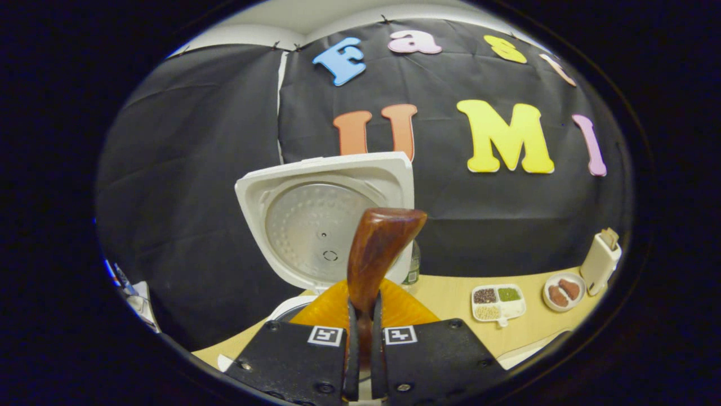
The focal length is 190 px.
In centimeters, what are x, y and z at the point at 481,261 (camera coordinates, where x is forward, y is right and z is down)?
(54.4, 44.7, 23.3)

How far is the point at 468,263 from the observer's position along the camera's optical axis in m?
0.570

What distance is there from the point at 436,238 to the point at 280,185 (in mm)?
563

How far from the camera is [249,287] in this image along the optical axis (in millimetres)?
748

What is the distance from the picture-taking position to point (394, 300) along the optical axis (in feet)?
0.338

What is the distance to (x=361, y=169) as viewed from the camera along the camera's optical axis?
0.629 ft

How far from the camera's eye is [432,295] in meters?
0.436

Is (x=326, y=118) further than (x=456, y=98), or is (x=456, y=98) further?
(x=326, y=118)

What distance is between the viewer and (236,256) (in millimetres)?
717

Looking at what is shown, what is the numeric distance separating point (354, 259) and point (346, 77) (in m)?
0.842

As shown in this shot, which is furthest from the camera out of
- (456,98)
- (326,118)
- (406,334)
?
(326,118)

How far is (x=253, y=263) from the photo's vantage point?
2.407ft

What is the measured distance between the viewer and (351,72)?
0.570 metres

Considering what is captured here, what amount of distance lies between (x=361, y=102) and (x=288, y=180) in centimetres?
60.5

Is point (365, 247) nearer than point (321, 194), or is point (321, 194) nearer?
point (365, 247)

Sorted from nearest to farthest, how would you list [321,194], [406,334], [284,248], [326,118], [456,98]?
[406,334] → [321,194] → [284,248] → [456,98] → [326,118]

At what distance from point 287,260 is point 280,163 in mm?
630

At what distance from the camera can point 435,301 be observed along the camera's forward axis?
1.340ft

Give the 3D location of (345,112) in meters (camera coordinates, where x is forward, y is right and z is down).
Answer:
(0.639, -0.073, -0.440)

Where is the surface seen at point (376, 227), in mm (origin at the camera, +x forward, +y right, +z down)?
(80, 6, 10)

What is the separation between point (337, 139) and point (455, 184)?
0.492 meters

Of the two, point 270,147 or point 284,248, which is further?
point 270,147

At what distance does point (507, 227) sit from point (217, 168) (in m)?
1.222
